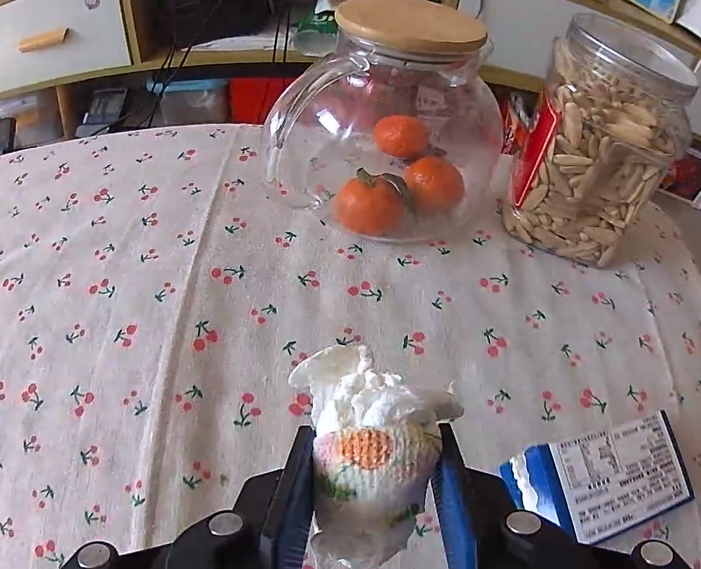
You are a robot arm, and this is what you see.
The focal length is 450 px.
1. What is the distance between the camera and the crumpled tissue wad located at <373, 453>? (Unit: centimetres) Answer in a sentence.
The camera sees the crumpled tissue wad located at <373, 453> at a depth of 9.6 centimetres.
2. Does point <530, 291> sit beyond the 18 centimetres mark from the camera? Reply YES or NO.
YES
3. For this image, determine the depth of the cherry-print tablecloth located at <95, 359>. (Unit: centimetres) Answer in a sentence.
The camera is separated from the cherry-print tablecloth located at <95, 359> by 21.3 centimetres.
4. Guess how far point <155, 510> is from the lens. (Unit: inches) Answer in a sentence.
Point <155, 510> is at a depth of 6.7 inches.
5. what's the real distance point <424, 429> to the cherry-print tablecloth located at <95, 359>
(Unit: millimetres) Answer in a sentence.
The direct distance between point <424, 429> and the cherry-print tablecloth located at <95, 359> works out to 192 millimetres.
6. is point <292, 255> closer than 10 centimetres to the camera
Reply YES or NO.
NO
